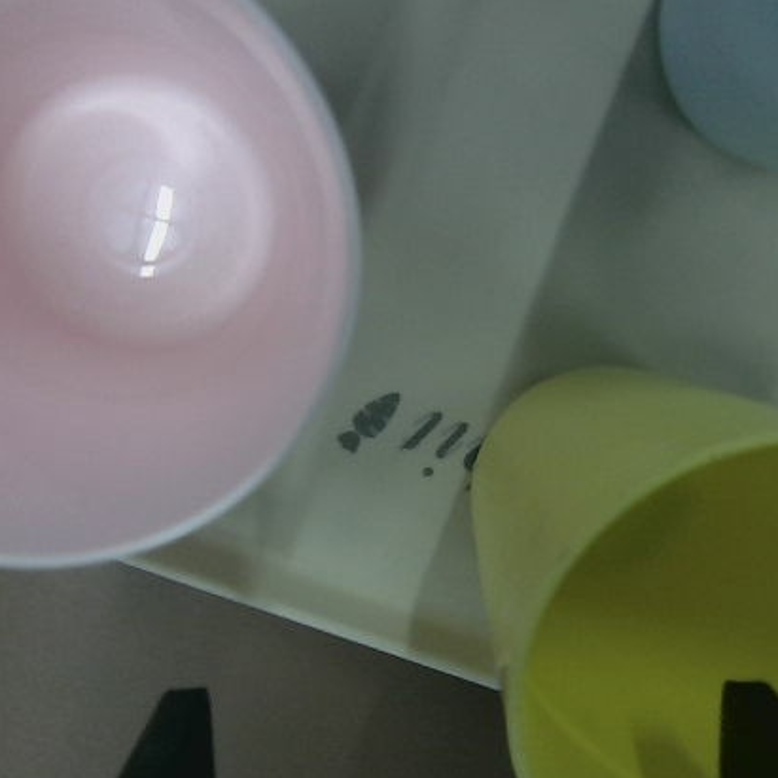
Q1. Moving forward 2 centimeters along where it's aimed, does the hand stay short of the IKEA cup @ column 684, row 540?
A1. Yes.

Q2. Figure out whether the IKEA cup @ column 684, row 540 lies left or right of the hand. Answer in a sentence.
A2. To line up with the IKEA cup @ column 684, row 540, the gripper must shift right.

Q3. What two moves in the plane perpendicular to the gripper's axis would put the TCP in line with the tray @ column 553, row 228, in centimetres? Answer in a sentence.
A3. Aligning the claw with the tray @ column 553, row 228 in gripper coordinates takes 2.2 centimeters right and 8.9 centimeters up.

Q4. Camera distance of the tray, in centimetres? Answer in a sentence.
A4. The tray lies at roughly 18.8 centimeters from the camera.

